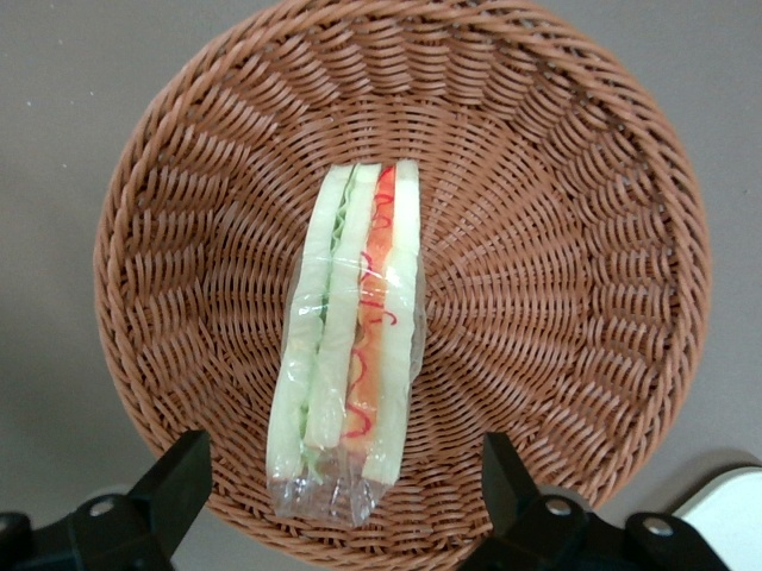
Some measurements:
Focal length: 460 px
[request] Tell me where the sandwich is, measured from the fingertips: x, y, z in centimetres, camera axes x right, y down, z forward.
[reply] [0.0, -3.2, 1.1]
